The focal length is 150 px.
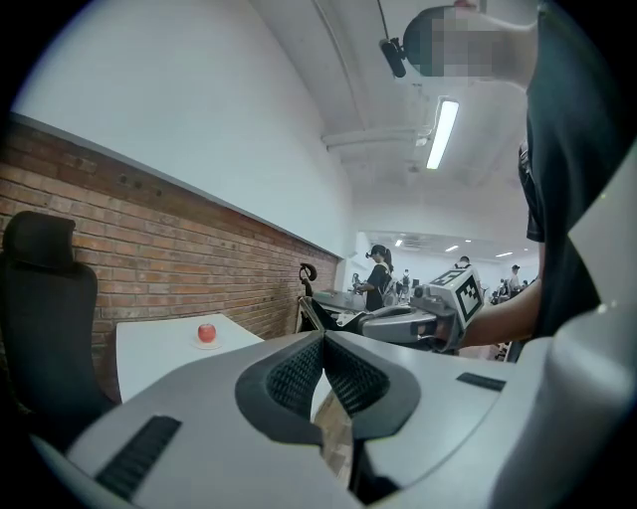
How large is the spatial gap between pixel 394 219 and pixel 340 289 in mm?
1898

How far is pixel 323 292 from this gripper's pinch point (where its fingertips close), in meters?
2.24

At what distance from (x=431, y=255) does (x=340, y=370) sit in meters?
4.75

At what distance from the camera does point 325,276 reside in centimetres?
271.7

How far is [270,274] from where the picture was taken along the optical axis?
135.4 centimetres

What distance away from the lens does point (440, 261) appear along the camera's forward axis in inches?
140.80

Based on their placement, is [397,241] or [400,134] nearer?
[400,134]

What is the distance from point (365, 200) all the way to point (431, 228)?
1.53 metres

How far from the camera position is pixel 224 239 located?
2.937 ft

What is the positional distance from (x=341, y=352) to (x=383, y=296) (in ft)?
5.87

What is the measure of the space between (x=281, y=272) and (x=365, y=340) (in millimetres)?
1491

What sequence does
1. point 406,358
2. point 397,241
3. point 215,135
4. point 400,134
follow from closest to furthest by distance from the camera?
1. point 406,358
2. point 215,135
3. point 400,134
4. point 397,241

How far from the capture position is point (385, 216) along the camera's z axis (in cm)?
301.0

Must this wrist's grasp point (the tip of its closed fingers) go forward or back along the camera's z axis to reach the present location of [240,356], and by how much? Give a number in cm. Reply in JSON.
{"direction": "back", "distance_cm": 4.2}

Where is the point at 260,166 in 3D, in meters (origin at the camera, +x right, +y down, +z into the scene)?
(-0.432, -0.647, 0.932)

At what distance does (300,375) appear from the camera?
0.08m

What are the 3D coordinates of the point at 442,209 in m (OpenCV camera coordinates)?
(2.540, -1.011, 2.580)

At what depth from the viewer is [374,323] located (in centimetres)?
18.5

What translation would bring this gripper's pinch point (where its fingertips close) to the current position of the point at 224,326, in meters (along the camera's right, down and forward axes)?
(-0.545, 0.333, 0.600)

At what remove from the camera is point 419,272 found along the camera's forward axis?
3.78m

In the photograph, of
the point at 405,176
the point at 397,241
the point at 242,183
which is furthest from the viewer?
the point at 397,241

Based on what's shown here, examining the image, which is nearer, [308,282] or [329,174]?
[308,282]

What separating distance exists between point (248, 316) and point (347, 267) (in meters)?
2.47

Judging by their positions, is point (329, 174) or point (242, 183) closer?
point (242, 183)

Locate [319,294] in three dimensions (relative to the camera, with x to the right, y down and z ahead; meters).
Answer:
(-0.017, 0.540, 2.120)

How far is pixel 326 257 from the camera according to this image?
2.69 metres

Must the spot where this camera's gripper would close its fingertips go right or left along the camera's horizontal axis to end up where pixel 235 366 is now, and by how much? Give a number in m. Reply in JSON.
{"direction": "left", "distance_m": 0.050}
